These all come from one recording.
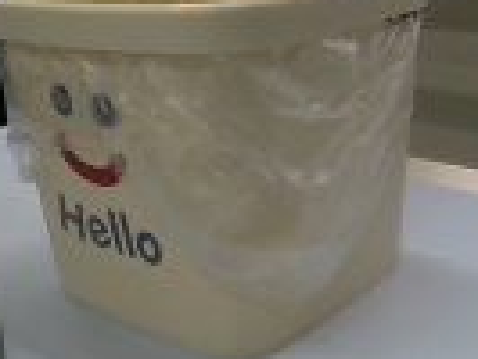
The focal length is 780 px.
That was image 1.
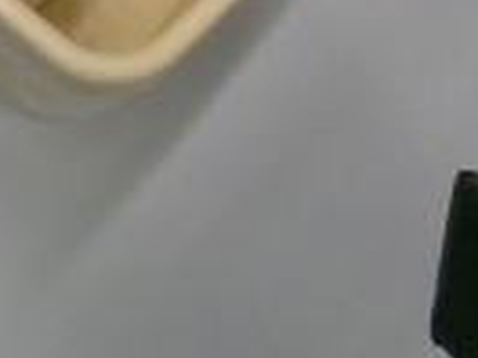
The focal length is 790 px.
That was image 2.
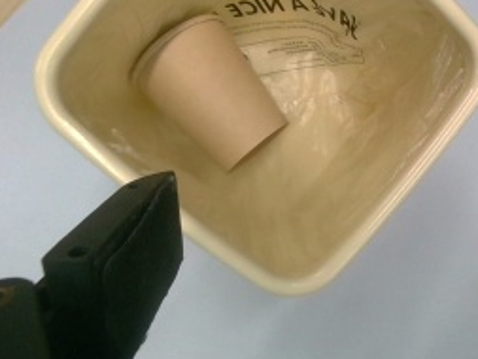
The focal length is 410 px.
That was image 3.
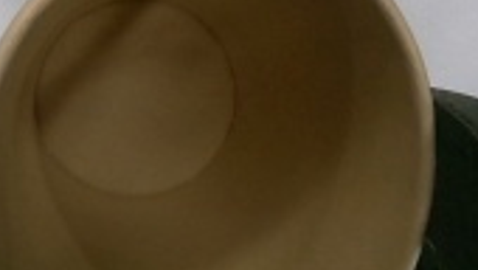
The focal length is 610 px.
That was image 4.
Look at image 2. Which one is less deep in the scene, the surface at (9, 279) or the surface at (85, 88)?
surface at (85, 88)
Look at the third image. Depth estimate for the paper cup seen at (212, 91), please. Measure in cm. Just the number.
25.4
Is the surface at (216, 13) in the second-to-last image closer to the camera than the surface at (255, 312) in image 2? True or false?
True.
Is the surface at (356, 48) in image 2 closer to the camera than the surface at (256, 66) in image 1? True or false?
False.
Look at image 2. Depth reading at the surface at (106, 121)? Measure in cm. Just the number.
35.8
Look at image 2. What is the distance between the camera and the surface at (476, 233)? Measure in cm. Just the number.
9.8
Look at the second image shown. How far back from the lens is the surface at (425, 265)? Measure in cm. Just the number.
40.7
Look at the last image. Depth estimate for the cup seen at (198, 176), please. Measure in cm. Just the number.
15.0
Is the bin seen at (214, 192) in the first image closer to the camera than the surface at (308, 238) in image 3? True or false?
False.
